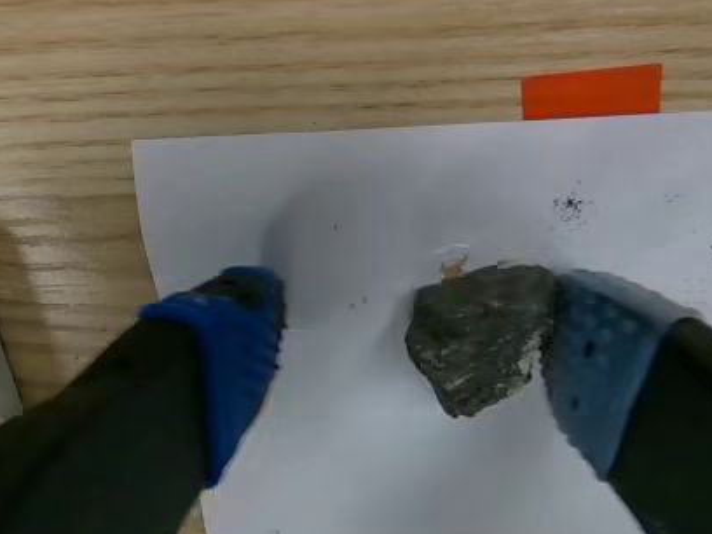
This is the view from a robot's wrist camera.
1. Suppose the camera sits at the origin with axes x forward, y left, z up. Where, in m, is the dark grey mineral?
[0.111, -0.023, -0.006]
